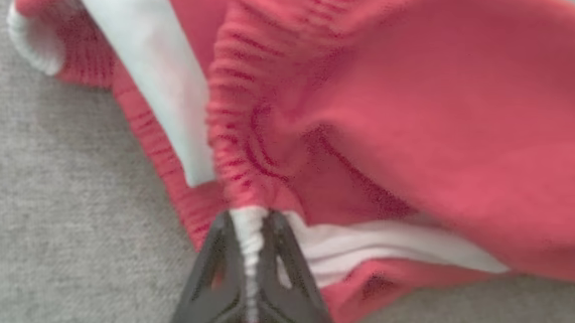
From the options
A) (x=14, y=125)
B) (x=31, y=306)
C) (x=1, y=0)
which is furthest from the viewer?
(x=1, y=0)

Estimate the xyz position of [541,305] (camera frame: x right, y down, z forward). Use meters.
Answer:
(0.068, 0.039, 0.135)

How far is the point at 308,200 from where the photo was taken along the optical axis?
0.108m

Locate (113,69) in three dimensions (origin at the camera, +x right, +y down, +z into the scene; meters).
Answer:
(-0.041, -0.022, 0.116)

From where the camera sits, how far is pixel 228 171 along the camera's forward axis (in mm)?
95

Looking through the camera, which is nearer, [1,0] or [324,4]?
[324,4]

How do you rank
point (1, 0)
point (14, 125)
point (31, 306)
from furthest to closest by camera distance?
point (1, 0), point (14, 125), point (31, 306)

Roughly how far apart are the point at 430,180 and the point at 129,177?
65 mm

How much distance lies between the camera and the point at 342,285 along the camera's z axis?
104 millimetres

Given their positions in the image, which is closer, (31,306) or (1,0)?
(31,306)

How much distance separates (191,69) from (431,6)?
46mm

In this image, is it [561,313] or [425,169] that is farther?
[561,313]

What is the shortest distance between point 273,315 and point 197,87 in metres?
0.047

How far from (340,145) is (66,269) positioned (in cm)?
5.9

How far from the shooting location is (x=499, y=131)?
0.104 m

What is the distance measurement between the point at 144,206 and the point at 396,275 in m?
0.057

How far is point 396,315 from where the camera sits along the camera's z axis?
11.5 centimetres

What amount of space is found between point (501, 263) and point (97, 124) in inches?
3.92

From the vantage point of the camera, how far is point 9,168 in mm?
100

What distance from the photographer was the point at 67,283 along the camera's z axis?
0.090 m

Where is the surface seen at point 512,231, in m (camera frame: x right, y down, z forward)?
(0.046, 0.015, 0.104)

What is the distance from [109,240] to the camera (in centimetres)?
9.8

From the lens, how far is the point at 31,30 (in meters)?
0.108
